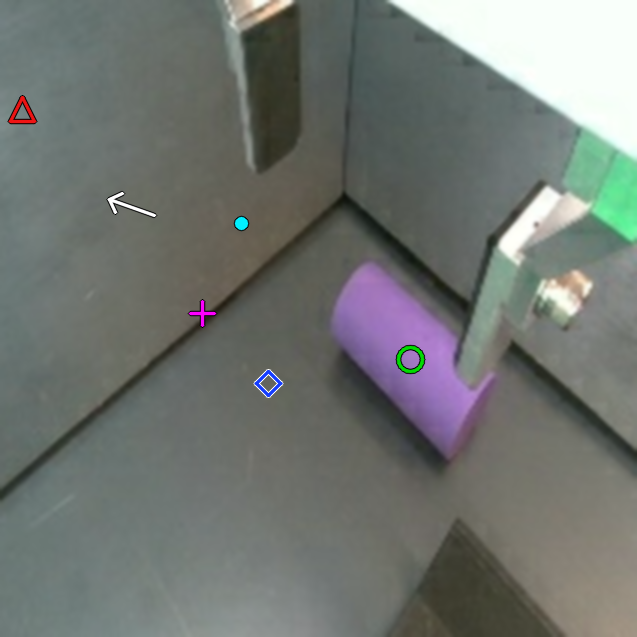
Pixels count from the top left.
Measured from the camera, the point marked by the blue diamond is 331 millimeters away.
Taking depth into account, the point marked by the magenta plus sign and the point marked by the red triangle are 145 millimeters apart.
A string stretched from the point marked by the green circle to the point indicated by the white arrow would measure 212 millimeters.
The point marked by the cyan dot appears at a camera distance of 363 millimeters.
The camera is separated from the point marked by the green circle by 283 millimeters.
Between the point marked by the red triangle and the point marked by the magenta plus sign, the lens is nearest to the point marked by the red triangle.
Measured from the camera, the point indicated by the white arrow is 317 millimeters away.
